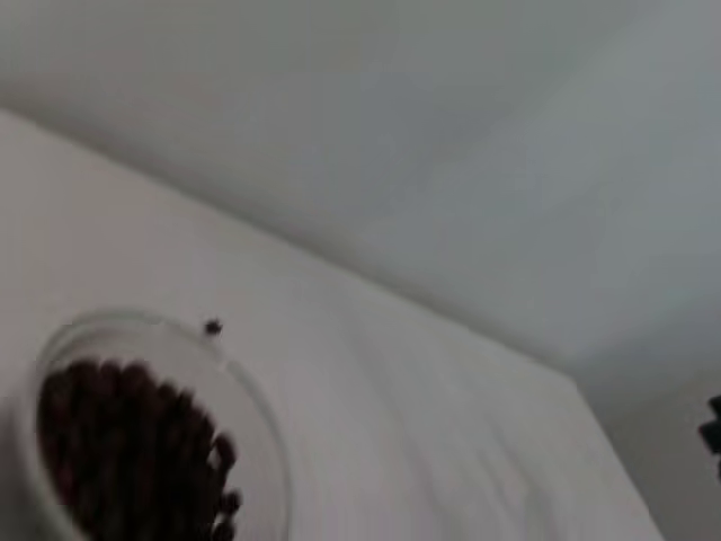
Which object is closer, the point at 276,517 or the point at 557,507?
the point at 276,517

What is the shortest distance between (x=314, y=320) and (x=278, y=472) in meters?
0.245

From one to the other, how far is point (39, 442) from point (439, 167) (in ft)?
1.231

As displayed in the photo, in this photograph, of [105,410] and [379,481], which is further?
[379,481]

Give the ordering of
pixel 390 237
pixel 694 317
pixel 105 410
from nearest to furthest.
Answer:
pixel 105 410 < pixel 390 237 < pixel 694 317

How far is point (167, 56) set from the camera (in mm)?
359

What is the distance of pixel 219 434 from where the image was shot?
22.4cm

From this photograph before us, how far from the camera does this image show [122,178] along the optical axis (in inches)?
15.29

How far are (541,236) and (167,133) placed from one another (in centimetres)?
35.5

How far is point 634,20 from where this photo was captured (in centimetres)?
44.7

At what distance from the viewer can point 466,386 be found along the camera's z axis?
0.611 metres

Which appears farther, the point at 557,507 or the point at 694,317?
the point at 694,317

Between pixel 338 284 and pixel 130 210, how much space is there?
19.1 centimetres

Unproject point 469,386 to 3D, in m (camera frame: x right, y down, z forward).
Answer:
(0.104, 0.101, 0.616)

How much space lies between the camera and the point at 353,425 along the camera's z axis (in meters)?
0.422

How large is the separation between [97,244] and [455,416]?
0.323 m

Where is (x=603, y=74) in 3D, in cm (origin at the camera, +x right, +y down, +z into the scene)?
(17.3, -13.7, 47.8)

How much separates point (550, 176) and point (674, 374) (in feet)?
1.942

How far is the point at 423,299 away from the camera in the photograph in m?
0.641

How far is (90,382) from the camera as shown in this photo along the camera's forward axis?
7.78 inches

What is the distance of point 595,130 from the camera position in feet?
1.719

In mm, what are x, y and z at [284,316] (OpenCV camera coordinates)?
(-44, 27, 436)

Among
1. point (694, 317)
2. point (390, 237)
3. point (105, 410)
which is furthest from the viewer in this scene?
point (694, 317)
